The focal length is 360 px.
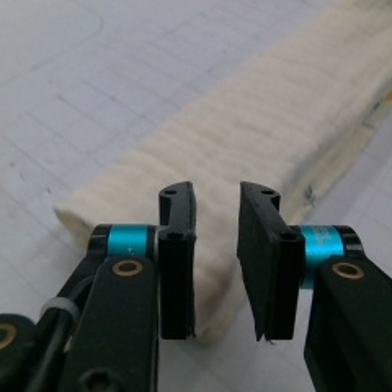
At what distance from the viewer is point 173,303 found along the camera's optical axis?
0.253 ft

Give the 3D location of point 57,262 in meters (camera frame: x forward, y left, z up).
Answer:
(0.137, 0.054, -0.026)

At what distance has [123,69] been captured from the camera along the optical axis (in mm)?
218

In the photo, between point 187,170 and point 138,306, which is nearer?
point 138,306

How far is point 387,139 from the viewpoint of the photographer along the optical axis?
200 millimetres

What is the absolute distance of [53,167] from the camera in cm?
16.5

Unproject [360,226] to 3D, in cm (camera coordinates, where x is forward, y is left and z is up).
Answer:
(16.2, -7.3, -1.4)

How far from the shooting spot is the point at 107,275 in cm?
6.6

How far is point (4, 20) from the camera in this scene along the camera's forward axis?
0.793ft

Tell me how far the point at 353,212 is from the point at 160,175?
0.092 meters

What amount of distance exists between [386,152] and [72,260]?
6.59 inches

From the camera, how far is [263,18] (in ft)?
0.899

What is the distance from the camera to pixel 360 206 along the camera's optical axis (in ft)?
0.555

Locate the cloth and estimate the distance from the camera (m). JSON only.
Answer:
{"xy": [276, 129], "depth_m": 0.159}

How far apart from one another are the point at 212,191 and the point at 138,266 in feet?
0.220

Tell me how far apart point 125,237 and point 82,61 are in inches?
6.96

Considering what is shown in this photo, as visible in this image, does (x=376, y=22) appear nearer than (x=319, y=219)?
No
